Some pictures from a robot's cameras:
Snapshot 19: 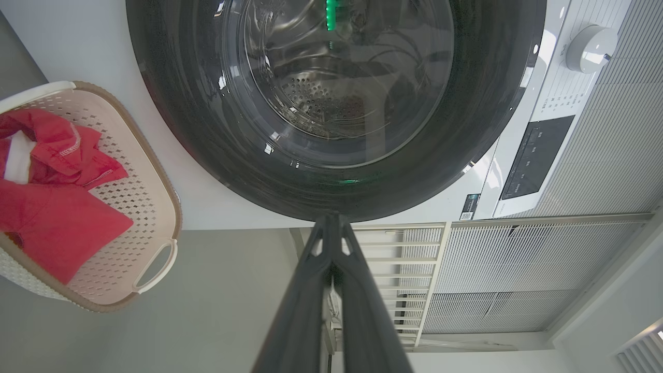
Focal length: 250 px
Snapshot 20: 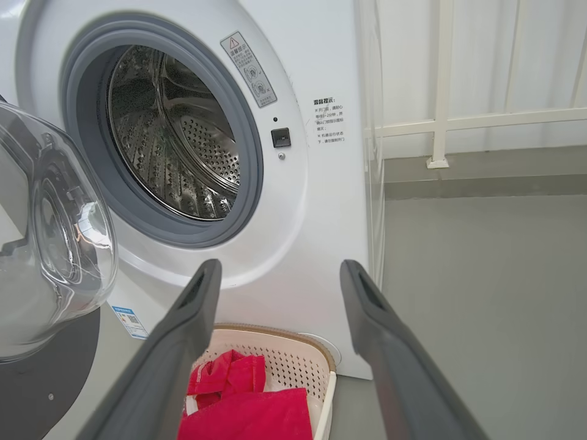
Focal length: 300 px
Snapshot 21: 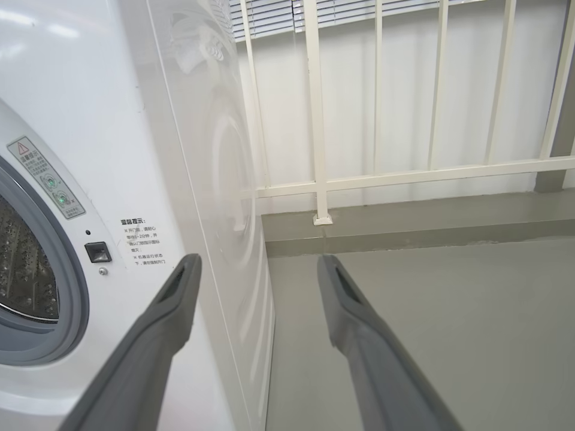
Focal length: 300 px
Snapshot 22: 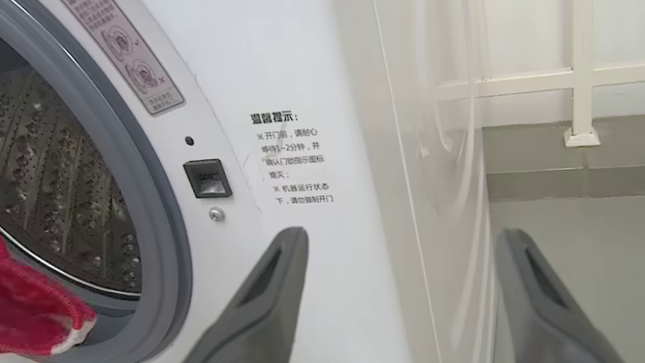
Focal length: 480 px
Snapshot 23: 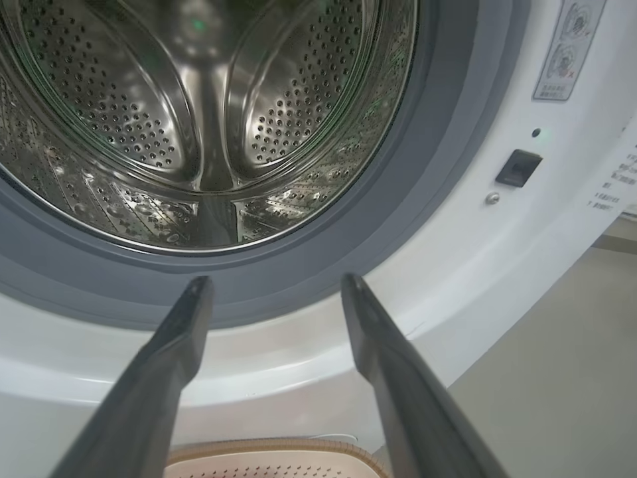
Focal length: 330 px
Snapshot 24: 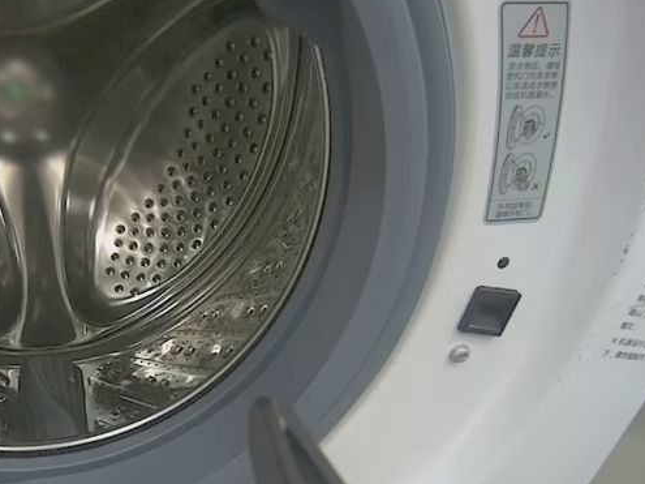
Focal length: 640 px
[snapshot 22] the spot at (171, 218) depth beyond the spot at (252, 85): 8.4 cm
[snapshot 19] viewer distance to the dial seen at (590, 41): 30.0 cm
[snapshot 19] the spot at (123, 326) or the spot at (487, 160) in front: The spot at (487, 160)
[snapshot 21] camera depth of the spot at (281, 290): 97.7 cm
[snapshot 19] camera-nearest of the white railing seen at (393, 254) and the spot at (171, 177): The spot at (171, 177)
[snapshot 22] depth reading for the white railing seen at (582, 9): 94.4 cm
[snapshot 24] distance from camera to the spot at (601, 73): 26.0 cm
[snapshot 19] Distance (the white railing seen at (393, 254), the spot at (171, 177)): 160.7 cm
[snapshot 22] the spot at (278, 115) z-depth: 21.5 cm
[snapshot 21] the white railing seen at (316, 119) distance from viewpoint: 109.5 cm
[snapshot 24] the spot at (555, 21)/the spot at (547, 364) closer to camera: The spot at (555, 21)
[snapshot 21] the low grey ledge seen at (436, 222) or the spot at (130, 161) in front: The spot at (130, 161)
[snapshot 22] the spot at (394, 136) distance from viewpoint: 24.4 cm
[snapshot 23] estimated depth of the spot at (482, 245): 23.6 cm
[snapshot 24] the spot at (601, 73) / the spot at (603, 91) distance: 0.7 cm
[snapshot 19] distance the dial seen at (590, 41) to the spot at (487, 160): 19.1 cm
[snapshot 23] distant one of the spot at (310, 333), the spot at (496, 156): The spot at (310, 333)
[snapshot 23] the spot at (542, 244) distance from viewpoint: 22.8 cm
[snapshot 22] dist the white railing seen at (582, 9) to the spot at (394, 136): 92.6 cm
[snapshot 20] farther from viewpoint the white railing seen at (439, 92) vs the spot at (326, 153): The white railing seen at (439, 92)
